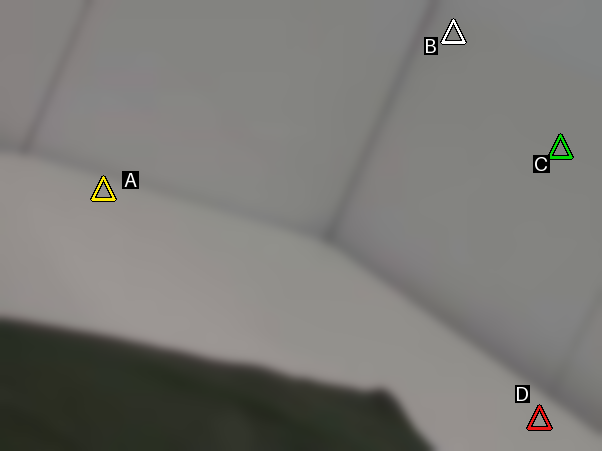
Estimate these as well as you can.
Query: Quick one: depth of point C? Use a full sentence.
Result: Point C lies at roughly 116.9 cm from the camera.
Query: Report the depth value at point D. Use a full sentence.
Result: Point D is at a depth of 100.0 cm.
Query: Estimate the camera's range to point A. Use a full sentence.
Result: Point A appears at a camera distance of 110.3 cm.
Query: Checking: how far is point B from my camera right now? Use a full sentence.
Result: The estimated depth of point B from the camera is 128.5 cm.
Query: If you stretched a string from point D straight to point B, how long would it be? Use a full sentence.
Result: The real-world distance between point D and point B is approximately 47.3 cm.
